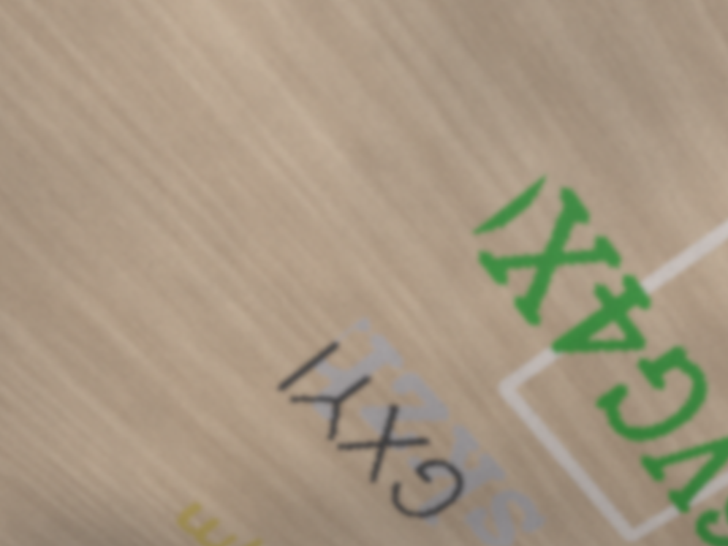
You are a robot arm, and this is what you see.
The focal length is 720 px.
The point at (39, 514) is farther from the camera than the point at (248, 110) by 0.022 m.
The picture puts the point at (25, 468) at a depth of 0.115 m.
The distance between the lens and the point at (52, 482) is 0.115 m.
